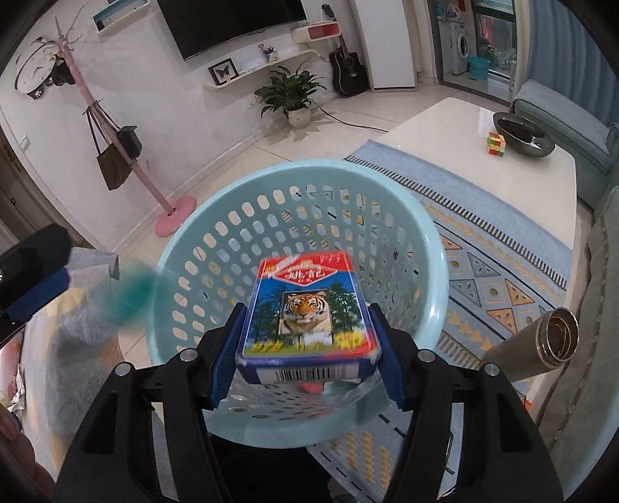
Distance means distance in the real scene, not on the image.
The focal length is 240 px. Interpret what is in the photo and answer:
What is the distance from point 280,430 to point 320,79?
2349 mm

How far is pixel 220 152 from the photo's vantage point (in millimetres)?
1632

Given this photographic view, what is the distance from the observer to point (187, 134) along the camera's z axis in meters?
1.389

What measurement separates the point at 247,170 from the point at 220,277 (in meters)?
1.405

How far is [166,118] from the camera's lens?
1.221m

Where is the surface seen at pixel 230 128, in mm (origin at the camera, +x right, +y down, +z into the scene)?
(-598, -935, 1570)

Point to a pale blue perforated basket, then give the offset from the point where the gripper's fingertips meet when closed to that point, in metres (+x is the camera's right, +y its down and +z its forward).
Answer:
(310, 166), offset (0.000, -0.126, 0.112)

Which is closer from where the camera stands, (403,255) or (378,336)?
(378,336)

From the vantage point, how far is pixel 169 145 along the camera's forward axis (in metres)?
1.341

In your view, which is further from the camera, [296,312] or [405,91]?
[405,91]

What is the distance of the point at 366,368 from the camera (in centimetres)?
8.2

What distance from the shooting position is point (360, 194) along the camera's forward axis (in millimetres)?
231

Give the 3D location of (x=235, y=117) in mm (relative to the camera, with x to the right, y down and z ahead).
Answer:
(-561, -1014, 1540)

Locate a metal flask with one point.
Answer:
(542, 344)

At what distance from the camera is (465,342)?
1.017 feet

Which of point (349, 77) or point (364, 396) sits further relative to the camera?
point (349, 77)

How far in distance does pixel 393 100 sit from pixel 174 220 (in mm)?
2024

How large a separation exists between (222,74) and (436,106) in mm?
1410

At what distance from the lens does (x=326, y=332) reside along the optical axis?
0.092 meters

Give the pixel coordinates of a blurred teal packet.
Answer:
(134, 296)
